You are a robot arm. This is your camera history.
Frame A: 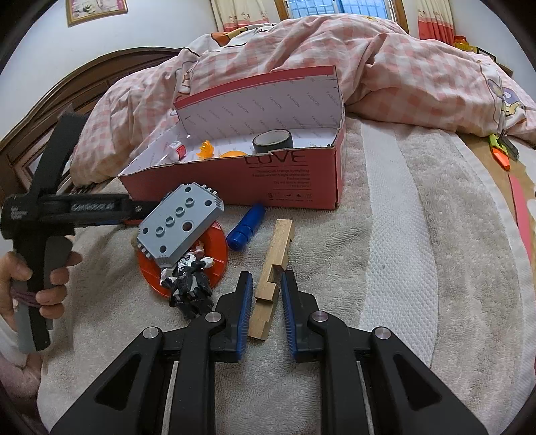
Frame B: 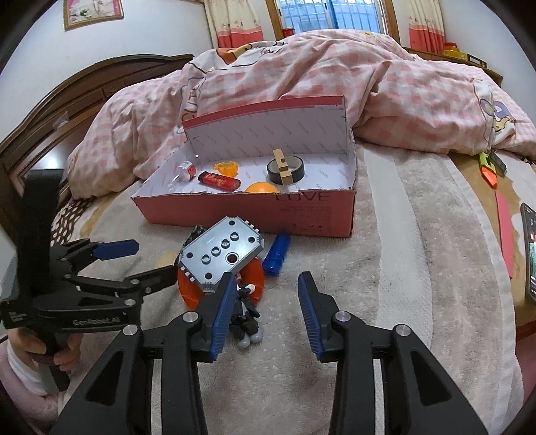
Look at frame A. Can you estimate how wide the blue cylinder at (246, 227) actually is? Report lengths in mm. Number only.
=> 15
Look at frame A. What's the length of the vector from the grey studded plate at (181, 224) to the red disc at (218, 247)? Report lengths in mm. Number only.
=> 30
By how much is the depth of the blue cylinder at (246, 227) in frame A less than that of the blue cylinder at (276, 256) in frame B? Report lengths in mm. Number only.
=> 23
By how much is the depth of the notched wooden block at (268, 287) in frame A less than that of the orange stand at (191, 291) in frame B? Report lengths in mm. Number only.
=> 38
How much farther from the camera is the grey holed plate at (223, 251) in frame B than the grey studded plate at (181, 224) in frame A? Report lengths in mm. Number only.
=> 25
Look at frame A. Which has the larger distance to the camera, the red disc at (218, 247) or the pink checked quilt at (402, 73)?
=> pink checked quilt
